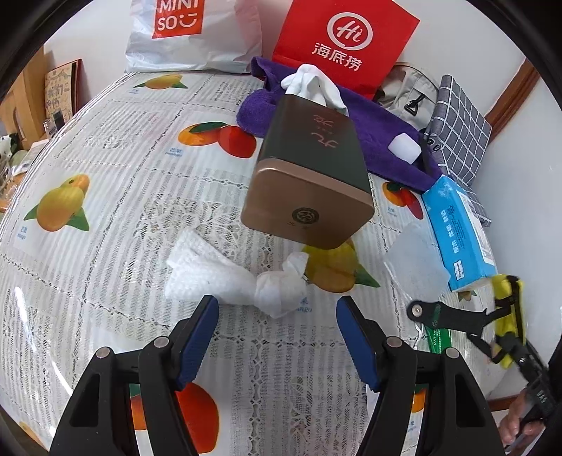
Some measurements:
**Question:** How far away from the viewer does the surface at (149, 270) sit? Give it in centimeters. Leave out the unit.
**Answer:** 12.2

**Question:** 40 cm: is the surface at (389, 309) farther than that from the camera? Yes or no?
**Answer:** no

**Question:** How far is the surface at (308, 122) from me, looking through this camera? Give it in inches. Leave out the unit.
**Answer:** 5.7

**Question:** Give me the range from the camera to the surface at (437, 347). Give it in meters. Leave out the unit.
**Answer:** 0.157

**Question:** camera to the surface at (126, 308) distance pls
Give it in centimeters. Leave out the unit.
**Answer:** 10.6

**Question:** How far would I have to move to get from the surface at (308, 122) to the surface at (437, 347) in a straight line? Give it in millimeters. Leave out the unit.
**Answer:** 245

